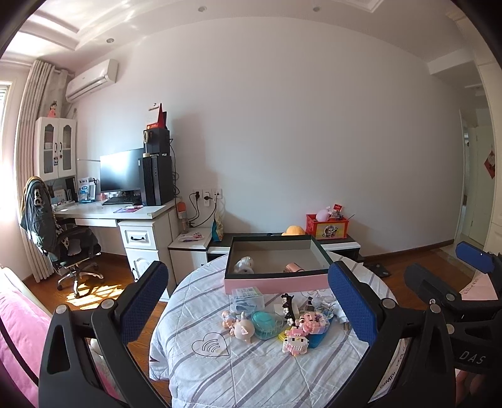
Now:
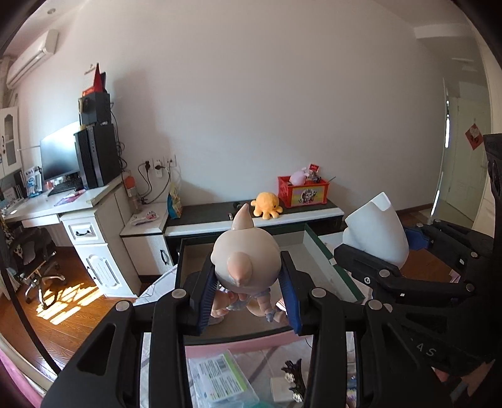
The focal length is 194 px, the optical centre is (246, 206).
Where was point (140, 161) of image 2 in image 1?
[191, 191]
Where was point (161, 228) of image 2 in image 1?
[205, 246]
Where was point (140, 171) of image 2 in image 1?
[191, 199]
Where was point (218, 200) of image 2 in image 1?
[254, 231]
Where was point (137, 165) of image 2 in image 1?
[189, 193]
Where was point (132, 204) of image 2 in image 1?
[181, 225]
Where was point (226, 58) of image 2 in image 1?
[266, 111]
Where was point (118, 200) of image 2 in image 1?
[170, 219]
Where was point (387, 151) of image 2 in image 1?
[406, 191]
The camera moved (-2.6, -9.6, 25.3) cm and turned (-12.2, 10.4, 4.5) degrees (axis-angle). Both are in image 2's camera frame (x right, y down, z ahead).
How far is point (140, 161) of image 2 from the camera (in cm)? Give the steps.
In image 1: (191, 191)
Lens distortion: too large to triangulate
Depth by eye ≈ 120.2 cm
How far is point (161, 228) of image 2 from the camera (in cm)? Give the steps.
In image 1: (205, 246)
Lens distortion: too large to triangulate
Depth by eye ≈ 105.1 cm
